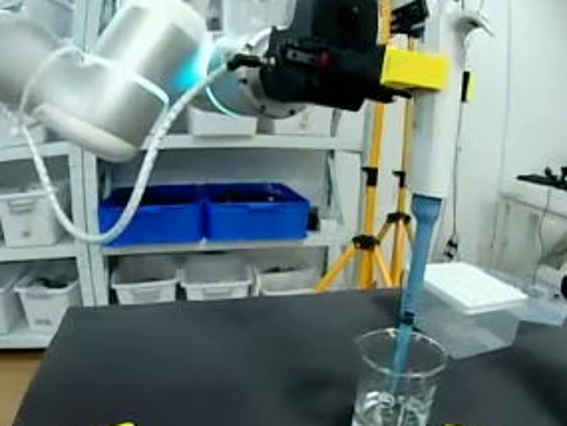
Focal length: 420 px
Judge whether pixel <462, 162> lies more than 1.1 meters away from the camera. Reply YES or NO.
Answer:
YES
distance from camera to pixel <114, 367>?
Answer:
0.38 meters, roughly.
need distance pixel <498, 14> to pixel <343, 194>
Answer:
approx 1.70 meters
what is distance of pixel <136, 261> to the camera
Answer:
The camera is 1.83 meters from pixel <136, 261>.
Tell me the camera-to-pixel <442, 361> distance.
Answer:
I'd say 0.26 meters.
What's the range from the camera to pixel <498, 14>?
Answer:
The depth is 2.36 meters.
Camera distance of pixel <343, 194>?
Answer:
Approximately 2.29 meters.
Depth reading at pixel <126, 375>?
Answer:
I'd estimate 0.36 meters.
